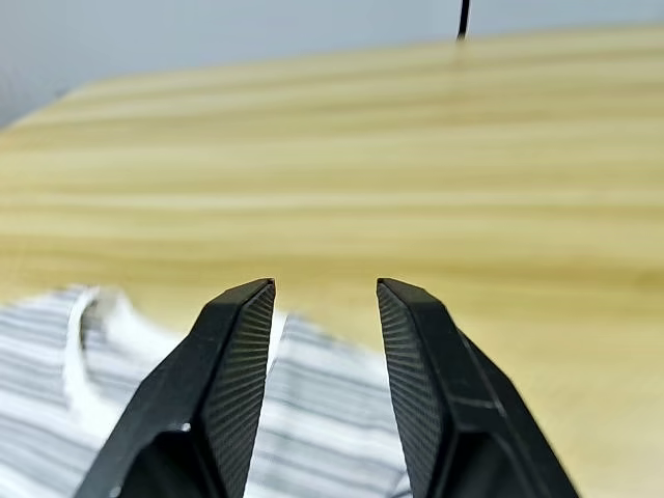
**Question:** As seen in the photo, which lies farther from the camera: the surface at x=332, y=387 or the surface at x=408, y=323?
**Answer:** Farther: the surface at x=332, y=387

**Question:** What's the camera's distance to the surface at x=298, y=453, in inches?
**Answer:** The camera is 5.8 inches from the surface at x=298, y=453.

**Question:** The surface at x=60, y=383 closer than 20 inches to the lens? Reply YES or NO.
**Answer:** YES

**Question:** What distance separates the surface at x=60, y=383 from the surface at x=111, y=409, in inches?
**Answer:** It's about 1.8 inches.

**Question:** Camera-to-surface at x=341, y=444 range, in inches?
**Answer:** 5.8 inches or so.

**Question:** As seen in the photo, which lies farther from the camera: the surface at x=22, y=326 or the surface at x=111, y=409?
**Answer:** My answer is the surface at x=22, y=326.

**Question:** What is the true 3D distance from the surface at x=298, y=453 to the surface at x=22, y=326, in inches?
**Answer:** Roughly 9.2 inches in a straight line.

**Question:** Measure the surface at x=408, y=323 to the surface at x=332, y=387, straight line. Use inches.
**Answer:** About 4.4 inches apart.

